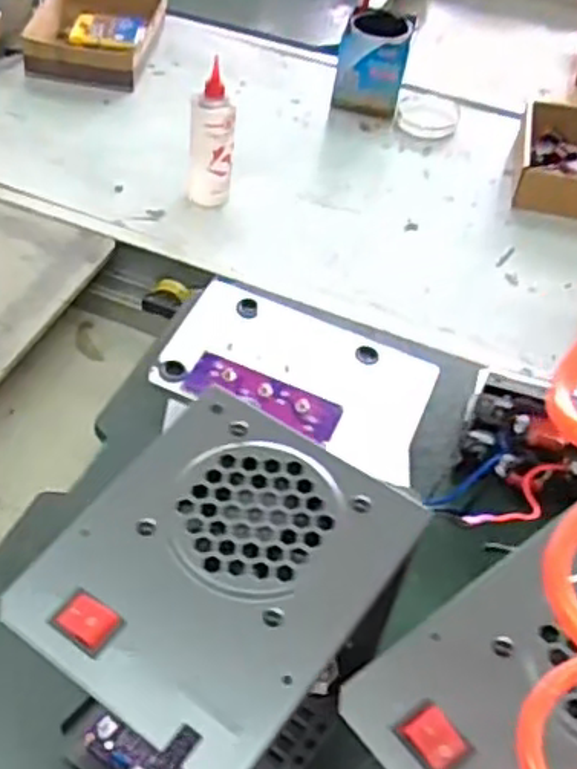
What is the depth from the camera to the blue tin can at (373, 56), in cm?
121.0
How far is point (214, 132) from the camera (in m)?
0.987
